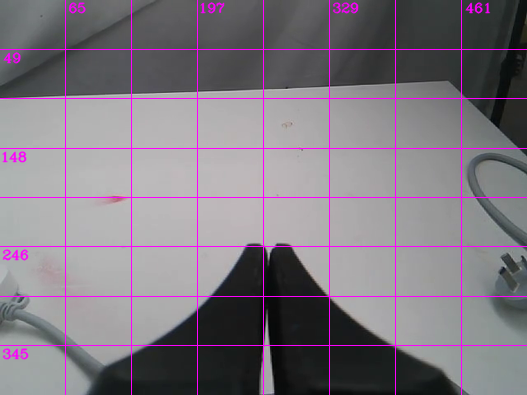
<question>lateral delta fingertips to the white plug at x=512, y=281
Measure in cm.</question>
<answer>right: 17.7 cm</answer>
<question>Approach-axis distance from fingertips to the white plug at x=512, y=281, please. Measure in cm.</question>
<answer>14.4 cm</answer>
